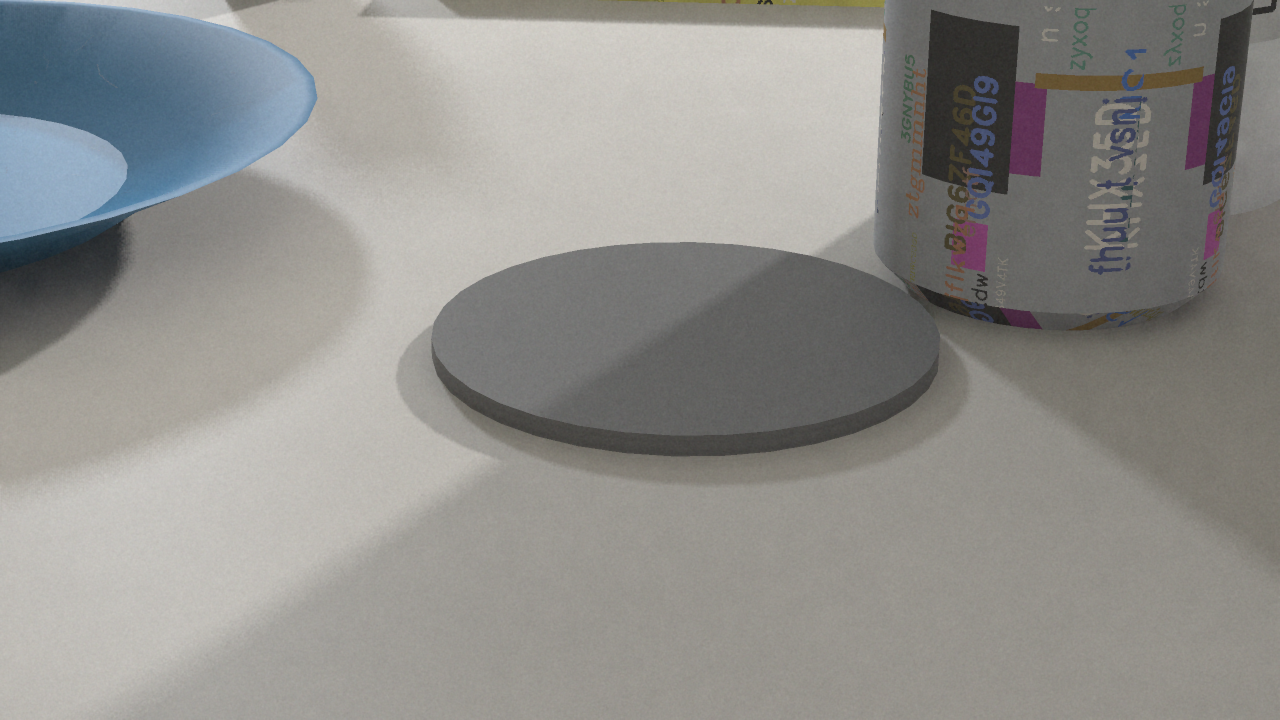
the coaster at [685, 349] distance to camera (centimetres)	41
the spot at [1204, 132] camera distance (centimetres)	42
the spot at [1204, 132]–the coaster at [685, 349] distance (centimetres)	11
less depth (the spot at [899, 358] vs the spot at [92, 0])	spot at [899, 358]
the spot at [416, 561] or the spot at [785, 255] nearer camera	spot at [416, 561]
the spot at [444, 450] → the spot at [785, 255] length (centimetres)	11
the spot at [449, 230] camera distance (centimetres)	49
